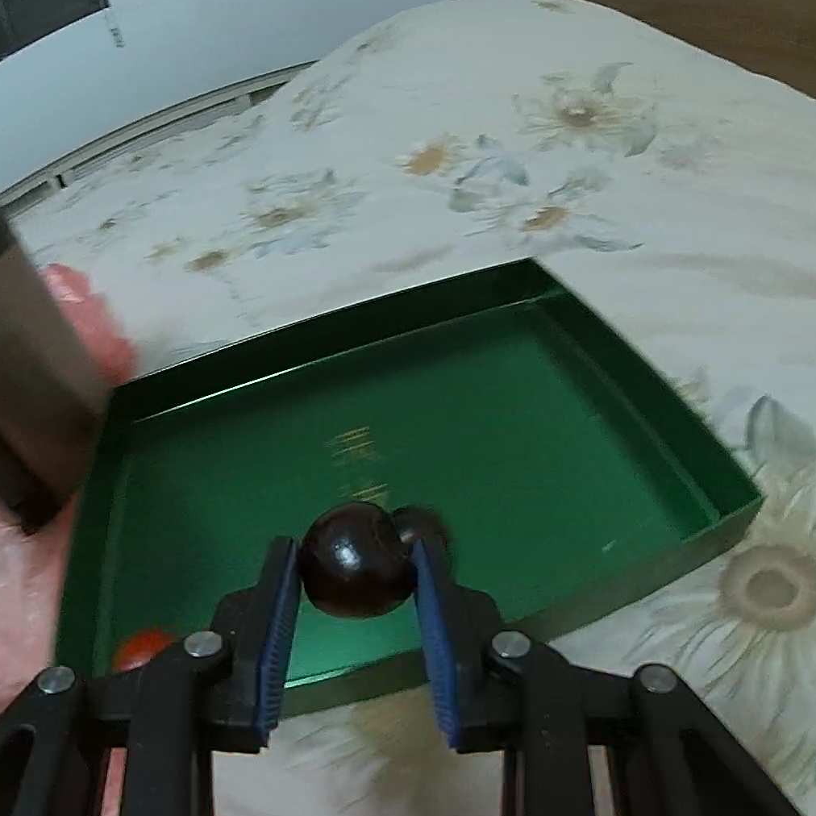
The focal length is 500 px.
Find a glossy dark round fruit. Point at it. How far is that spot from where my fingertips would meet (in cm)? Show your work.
Where the fingertips would meet: pixel (360, 557), depth ≈ 12.9 cm
Glossy dark round fruit: pixel (357, 562), depth ≈ 10.8 cm
Forward = object depth - fingertip depth = 10.8 - 12.9 = -2.1 cm
Right of the fingertips ≈ -0.1 cm
Down from the fingertips ≈ -0.5 cm
Straight-line distance = sqrt(forward^2 + right^2 + down^2) = sqrt((-2.1)^2 + (-0.1)^2 + (-0.5)^2) = 2.2 cm
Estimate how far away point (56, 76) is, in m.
1.278
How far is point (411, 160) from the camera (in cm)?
53.3
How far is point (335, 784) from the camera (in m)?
0.140
